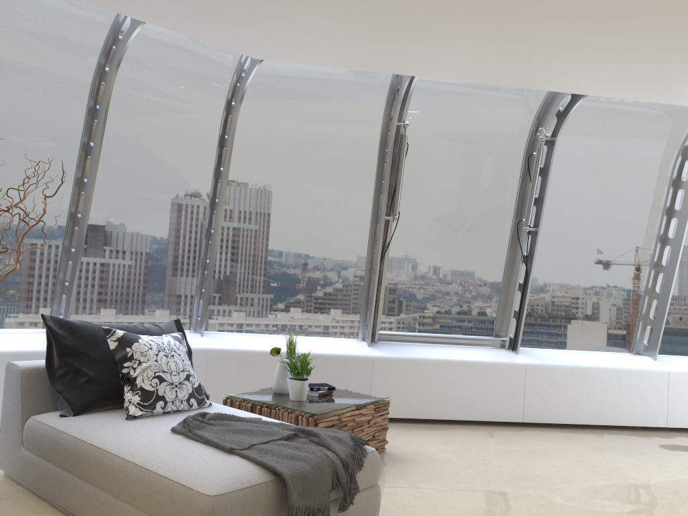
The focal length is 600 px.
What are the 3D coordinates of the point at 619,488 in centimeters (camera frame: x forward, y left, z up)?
(414, -191, -160)

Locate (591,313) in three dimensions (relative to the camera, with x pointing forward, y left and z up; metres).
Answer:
(6.42, -2.67, -0.60)

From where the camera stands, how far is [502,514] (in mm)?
3500

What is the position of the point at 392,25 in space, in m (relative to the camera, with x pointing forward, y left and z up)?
(3.67, -0.30, 1.44)

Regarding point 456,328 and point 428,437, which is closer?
point 428,437

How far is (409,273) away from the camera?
240 inches

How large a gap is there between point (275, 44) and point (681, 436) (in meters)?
5.35

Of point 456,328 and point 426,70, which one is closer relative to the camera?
point 426,70

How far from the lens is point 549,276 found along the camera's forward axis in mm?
6266

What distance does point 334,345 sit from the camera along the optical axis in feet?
19.2

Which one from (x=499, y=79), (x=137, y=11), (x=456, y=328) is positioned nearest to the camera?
(x=137, y=11)

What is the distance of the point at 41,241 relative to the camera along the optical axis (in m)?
4.88

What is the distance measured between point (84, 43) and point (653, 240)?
5.71 m

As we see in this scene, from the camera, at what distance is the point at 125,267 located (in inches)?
211

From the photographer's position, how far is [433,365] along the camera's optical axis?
18.9 feet

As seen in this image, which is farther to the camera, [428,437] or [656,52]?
[428,437]

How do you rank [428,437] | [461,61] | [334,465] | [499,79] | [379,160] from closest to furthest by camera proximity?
[334,465], [461,61], [499,79], [428,437], [379,160]

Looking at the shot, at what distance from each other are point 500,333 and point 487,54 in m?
3.22

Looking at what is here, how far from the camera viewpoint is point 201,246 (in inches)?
227

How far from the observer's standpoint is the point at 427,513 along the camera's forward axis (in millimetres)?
3437

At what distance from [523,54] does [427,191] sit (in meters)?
2.07

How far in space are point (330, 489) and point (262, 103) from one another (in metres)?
3.74

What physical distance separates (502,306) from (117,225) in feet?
12.7
